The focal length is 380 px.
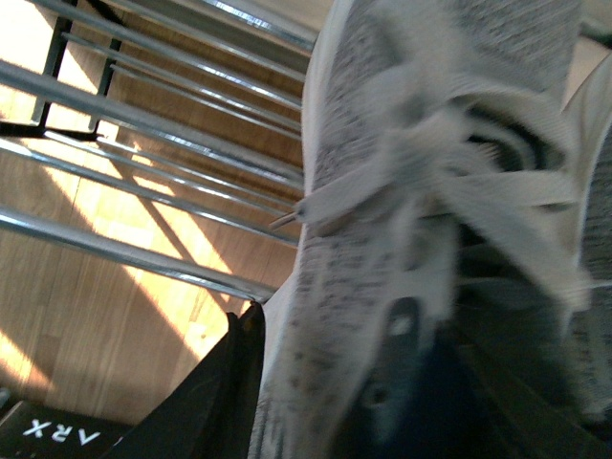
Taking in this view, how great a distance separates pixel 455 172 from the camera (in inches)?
3.36

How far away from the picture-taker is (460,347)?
0.081m

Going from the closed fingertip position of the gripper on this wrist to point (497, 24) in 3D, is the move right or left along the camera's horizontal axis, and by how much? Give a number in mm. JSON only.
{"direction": "right", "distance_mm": 42}

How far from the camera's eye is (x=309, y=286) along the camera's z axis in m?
0.093

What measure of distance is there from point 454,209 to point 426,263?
0.53 inches

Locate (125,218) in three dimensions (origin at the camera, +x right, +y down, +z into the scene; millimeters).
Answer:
(-298, -26, 629)

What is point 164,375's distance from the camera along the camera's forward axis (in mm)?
693

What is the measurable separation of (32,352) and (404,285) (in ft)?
2.558

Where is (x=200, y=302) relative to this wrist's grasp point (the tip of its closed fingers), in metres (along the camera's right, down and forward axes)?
(-0.196, 0.100, 0.575)

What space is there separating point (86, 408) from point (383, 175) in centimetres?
79.8

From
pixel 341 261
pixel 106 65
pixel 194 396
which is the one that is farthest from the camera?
pixel 106 65

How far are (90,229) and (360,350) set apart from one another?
2.145ft

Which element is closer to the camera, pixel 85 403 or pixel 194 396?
pixel 194 396

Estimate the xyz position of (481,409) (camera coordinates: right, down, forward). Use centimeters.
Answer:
(3.3, 3.3, 7.1)

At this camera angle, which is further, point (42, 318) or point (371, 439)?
point (42, 318)

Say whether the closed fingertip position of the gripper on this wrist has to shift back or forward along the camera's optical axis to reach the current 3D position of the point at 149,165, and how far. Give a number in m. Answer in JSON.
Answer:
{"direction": "forward", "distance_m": 0.506}

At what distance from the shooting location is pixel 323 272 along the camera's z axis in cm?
9.2

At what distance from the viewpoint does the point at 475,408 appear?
7.3 cm

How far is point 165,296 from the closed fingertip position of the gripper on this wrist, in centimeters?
62.5

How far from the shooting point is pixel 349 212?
8.8 cm

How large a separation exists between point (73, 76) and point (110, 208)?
0.204 metres

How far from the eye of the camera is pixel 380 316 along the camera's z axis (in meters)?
0.084

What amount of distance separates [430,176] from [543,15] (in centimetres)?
6.6

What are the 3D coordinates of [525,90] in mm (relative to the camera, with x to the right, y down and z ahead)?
(58, -38, 99)

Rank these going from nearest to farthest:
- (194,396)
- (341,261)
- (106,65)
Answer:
(194,396)
(341,261)
(106,65)

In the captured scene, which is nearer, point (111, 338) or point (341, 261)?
point (341, 261)

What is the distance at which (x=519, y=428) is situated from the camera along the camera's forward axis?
62 mm
